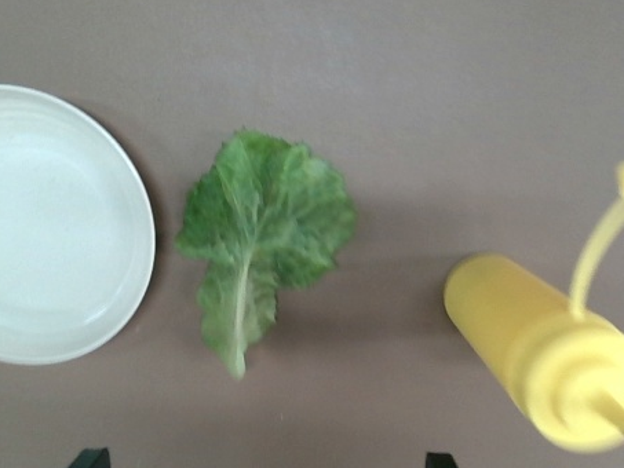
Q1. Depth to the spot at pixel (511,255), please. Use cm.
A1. 40.3 cm.

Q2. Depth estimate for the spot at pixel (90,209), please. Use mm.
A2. I'd estimate 389 mm.

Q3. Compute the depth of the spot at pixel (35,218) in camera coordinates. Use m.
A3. The spot at pixel (35,218) sits about 0.391 m away.

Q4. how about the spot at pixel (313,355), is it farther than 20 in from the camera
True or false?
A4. False

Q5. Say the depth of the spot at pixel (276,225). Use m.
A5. Maybe 0.381 m.

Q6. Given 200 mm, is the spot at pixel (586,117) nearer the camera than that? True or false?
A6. False

